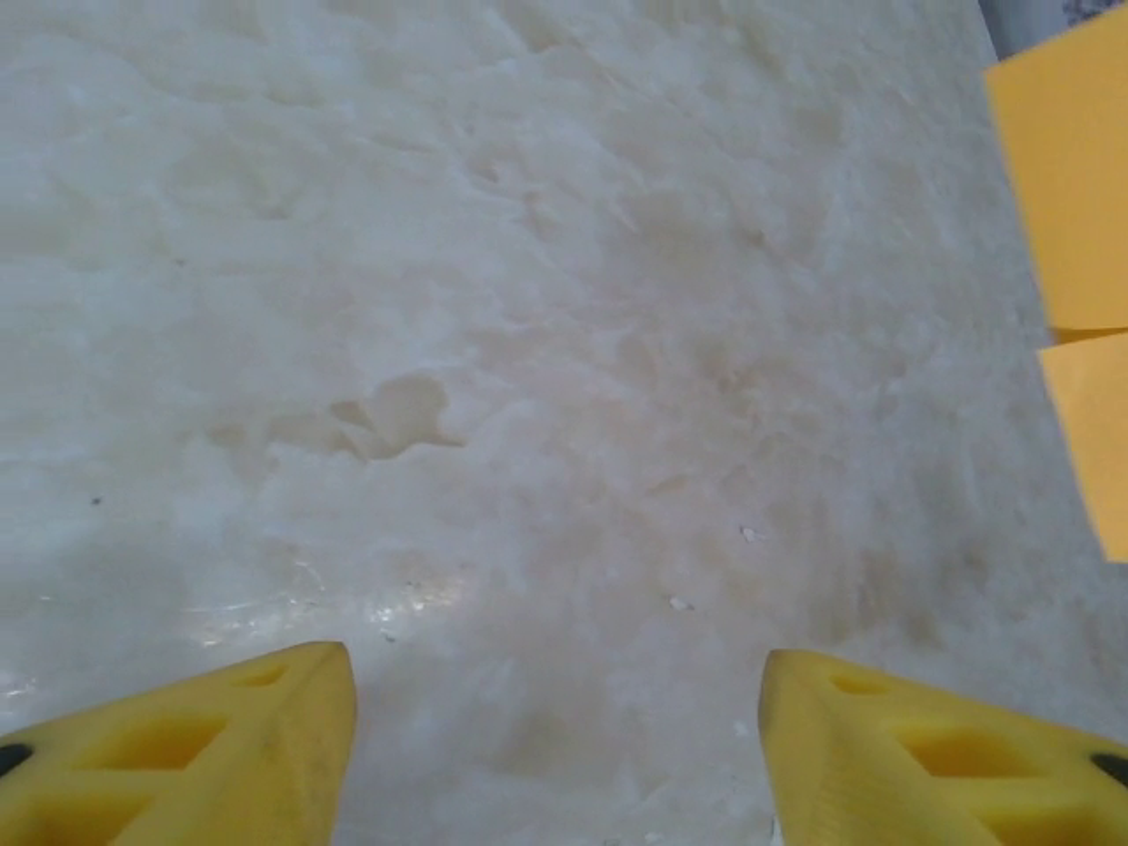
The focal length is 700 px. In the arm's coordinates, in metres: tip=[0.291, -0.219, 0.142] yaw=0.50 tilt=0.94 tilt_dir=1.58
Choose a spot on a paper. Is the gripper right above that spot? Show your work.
Paper: at (1081, 194)
Where the gripper would land: (312, 675)
Gap right in the picture ≈ 0.193 m
Gap up in the picture ≈ 0.150 m
Picture right, in the arm's axes = (cos(yaw), sin(yaw)) = (cos(0.50), sin(0.50)) = (0.878, 0.479)
Picture up, in the arm's axes = (-sin(yaw), cos(yaw)) = (-0.479, 0.878)
Move = gap right · picture right + gap up · picture up = 0.193 · (0.878, 0.479) + 0.150 · (-0.479, 0.878) = (0.098, 0.224) m
Target = tip + move = (0.291, -0.219) + (0.098, 0.224) = (0.389, 0.005) m
Distance to move = √(0.098² + 0.224²) = 0.244 m
Lined up (within 0.02 m)? 0.244 ≥ 0.02, so no
